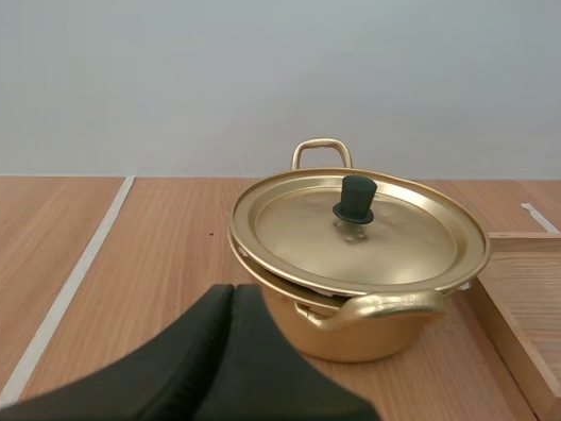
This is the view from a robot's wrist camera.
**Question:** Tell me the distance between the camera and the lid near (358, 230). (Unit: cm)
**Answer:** 27.0 centimeters.

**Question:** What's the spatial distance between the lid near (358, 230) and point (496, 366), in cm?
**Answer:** 12.9 centimeters.

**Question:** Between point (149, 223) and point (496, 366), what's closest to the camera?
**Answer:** Point (496, 366).

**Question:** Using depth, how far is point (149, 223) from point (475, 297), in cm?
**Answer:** 29.5 centimeters.

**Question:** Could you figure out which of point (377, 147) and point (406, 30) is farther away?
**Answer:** Point (377, 147).

